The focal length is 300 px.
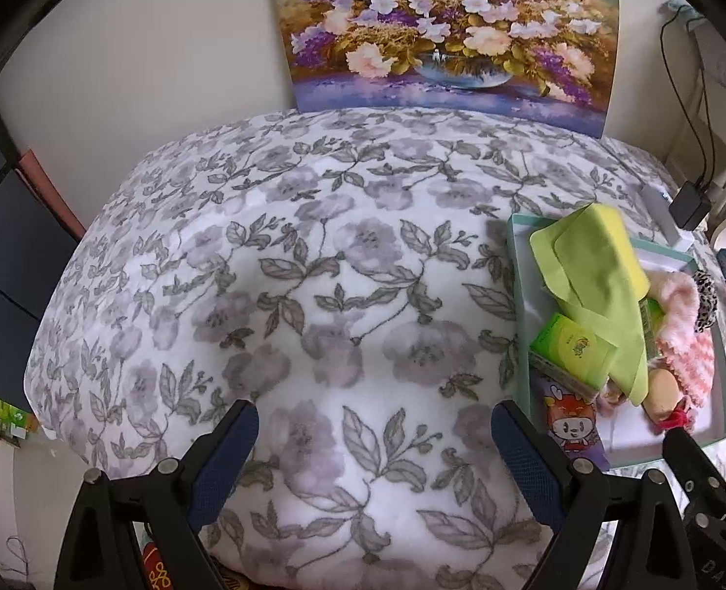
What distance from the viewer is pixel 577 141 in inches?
14.88

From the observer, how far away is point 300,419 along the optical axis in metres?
0.218

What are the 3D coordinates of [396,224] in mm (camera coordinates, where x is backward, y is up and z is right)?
(-310, 75, 35)

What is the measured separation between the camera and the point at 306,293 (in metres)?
0.280

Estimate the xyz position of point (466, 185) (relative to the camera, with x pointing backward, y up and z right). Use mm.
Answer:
(-330, 133, 123)

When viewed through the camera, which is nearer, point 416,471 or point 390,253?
point 416,471

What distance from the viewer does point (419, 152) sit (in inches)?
14.56

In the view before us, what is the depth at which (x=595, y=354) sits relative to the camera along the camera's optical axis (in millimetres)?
162

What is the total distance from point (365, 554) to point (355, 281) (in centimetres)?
23.3

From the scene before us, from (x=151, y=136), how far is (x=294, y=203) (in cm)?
66.6

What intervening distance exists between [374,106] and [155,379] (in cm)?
54.4

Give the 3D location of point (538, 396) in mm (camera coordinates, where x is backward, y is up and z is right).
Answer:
(-181, -71, 127)

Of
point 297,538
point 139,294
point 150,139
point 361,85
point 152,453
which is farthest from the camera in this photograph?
point 150,139

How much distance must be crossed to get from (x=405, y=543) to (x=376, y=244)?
10.54 inches

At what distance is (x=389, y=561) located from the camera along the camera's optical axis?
5.91 inches

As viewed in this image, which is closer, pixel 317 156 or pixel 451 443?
pixel 451 443

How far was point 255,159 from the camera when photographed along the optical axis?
0.436 meters

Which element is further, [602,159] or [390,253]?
[602,159]

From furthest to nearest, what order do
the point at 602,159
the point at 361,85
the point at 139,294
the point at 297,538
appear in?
1. the point at 361,85
2. the point at 602,159
3. the point at 139,294
4. the point at 297,538

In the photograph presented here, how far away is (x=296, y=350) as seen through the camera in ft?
0.823

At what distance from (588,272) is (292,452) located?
0.283 meters

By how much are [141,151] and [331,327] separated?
2.900 ft

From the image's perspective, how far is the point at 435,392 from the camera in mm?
216
